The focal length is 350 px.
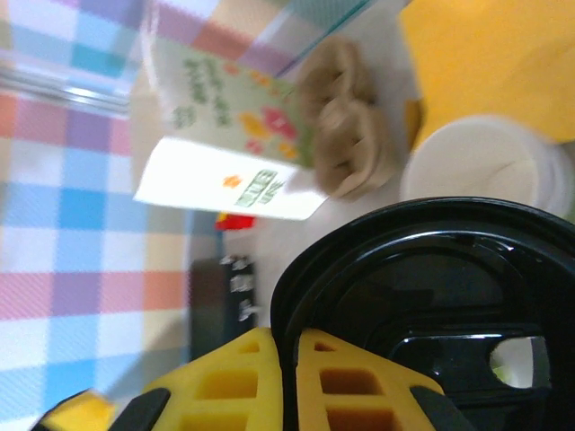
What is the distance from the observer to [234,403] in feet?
0.193

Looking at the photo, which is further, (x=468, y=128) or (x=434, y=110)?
(x=434, y=110)

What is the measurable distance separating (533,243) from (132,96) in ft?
1.654

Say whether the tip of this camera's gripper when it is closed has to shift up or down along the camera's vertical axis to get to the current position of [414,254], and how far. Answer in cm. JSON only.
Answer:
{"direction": "up", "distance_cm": 2.4}

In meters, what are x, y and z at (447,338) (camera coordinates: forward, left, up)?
(0.106, -0.050, -0.037)

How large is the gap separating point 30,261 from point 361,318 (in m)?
0.766

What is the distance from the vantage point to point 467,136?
221mm

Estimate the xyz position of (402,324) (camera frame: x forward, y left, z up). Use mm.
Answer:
(106, -36, -33)

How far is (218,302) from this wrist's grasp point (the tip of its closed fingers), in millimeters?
612

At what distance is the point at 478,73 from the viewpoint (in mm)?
318

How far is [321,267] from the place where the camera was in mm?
90

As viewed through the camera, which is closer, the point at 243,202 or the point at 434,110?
the point at 434,110

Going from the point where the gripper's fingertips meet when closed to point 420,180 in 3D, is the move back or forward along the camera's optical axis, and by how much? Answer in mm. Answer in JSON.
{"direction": "forward", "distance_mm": 158}

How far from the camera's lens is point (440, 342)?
0.347ft

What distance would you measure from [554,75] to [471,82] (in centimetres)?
7.0

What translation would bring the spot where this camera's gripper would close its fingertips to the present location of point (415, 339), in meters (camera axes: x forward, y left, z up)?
(0.013, -0.038, -0.002)

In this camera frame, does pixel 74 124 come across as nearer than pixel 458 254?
No

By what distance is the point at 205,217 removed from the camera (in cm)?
90.0

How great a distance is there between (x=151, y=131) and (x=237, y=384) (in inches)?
14.59

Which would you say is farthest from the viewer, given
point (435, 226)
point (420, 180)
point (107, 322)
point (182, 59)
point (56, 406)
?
point (107, 322)

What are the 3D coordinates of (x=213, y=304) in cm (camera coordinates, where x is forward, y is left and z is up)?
(69.8, 13.8, -17.4)

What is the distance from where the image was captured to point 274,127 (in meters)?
0.479

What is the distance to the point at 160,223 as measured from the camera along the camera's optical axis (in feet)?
2.727

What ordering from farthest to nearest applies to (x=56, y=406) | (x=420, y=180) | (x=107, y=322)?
(x=107, y=322), (x=56, y=406), (x=420, y=180)

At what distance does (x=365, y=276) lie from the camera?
101 mm

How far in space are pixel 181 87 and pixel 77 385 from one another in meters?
0.627

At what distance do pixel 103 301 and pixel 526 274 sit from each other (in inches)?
31.38
